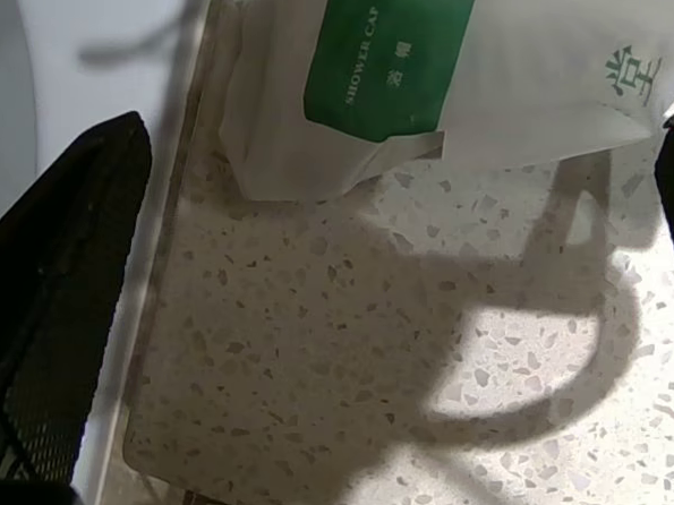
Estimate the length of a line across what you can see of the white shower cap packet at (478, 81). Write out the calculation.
Real span ≈ 8.4 cm
Edges: (241, 26), (658, 124)
Span in the image = sqrt((658 - 241)^2 + (124 - 26)^2) = 428 px
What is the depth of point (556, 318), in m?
0.174
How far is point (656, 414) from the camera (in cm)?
17.8
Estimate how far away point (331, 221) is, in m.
0.175
